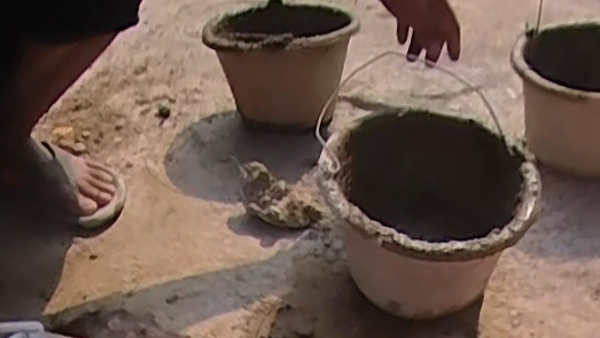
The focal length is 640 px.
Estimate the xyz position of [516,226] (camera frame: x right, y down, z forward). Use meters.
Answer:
(0.200, 0.053, 0.597)

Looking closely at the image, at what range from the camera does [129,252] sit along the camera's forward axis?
82.2 cm

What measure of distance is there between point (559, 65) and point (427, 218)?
0.330 m

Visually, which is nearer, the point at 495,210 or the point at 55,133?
the point at 495,210

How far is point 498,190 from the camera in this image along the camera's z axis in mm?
724

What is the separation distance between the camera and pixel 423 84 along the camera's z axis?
113.8 centimetres

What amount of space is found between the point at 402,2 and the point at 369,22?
2.177 feet

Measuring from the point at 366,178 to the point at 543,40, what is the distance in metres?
0.343

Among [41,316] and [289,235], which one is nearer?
[41,316]

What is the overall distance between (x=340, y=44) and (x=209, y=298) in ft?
1.323

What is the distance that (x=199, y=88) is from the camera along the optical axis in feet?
3.817

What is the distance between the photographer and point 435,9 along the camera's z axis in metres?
0.771

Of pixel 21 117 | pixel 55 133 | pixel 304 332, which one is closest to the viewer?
pixel 304 332

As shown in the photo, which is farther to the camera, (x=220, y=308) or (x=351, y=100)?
(x=351, y=100)

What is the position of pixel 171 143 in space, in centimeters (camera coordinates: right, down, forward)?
(-20.4, -4.0, 102.0)

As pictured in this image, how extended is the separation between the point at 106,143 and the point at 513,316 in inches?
25.98

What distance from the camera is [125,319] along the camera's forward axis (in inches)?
29.59

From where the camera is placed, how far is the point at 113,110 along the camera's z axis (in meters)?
1.105

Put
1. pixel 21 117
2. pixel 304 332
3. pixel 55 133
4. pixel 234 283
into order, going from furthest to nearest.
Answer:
pixel 55 133, pixel 21 117, pixel 234 283, pixel 304 332

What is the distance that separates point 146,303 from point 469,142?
0.414m

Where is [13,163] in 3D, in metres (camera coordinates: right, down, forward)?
(-0.391, -0.008, 0.873)

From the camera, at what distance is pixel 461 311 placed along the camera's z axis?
712mm

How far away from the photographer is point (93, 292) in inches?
30.36
